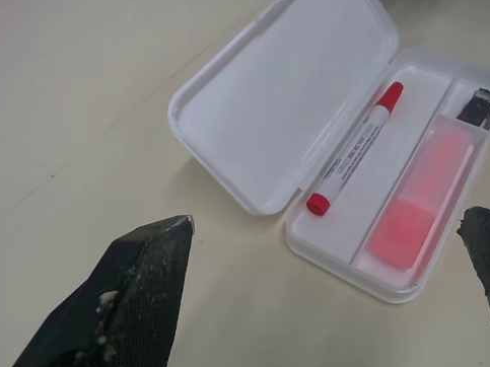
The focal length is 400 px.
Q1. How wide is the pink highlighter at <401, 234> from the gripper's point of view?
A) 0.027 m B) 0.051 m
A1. A

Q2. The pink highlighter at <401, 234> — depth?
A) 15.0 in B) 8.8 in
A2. B

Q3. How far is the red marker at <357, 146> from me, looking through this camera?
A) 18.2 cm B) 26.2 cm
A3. B

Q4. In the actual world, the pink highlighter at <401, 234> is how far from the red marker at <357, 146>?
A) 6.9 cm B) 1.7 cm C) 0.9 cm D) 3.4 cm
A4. A

